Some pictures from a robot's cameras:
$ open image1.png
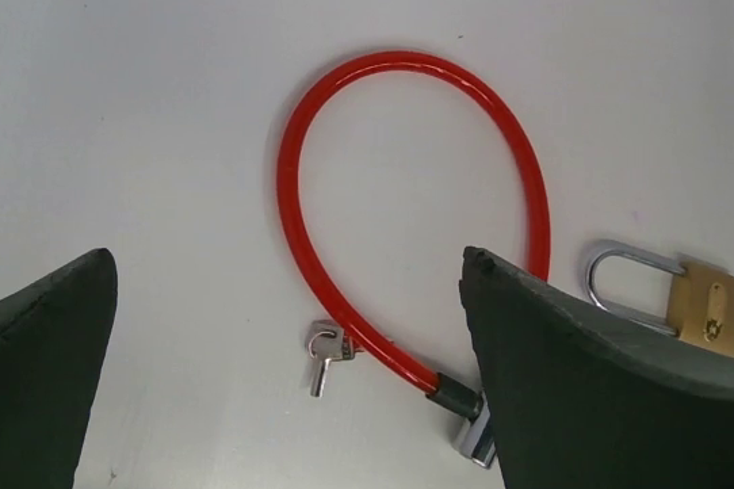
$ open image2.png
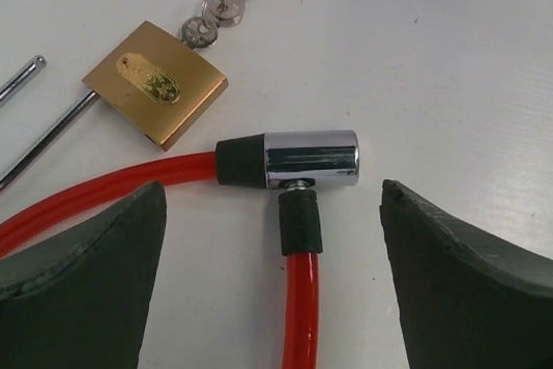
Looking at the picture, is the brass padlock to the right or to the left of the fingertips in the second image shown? Left.
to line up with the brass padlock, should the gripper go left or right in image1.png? Right.
